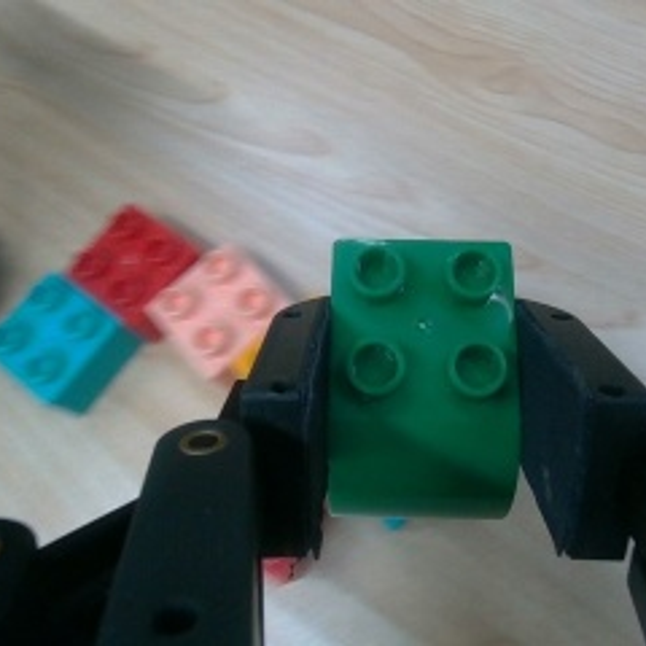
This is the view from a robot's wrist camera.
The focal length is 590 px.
For the pink brick @ (211, 313) to have a larger x coordinate than the teal block @ (60, 343), which way must the x-axis increase across the image: right or left?
Right
For an observer way out past the green block @ (423, 437) and the teal block @ (60, 343), facing the camera, which would be the background object, the green block @ (423, 437) or the teal block @ (60, 343)?
The green block
If a horizontal line swept up the image from its bottom edge, which would it touch first, the pink brick @ (211, 313) or the green block @ (423, 437)?
The green block
Turn this photo 90° to the right: does the green block @ (423, 437) end up above or below the pink brick @ (211, 313)?
Below
If the arm picks up objects in order from the right of the image to the left, which does it grab first, the teal block @ (60, 343) or the green block @ (423, 437)?
The green block
